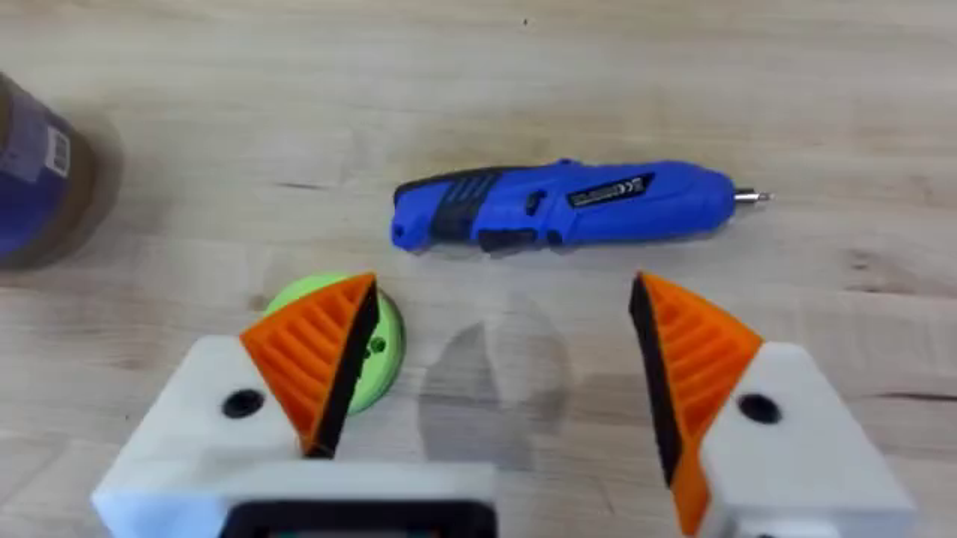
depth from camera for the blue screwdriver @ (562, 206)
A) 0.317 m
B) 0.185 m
A) 0.317 m

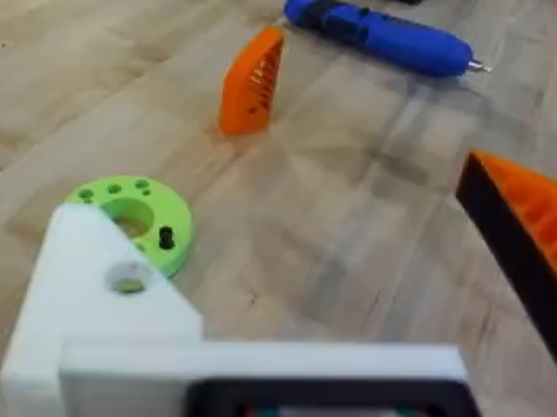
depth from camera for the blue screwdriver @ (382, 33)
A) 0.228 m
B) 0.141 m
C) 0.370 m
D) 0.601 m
D) 0.601 m

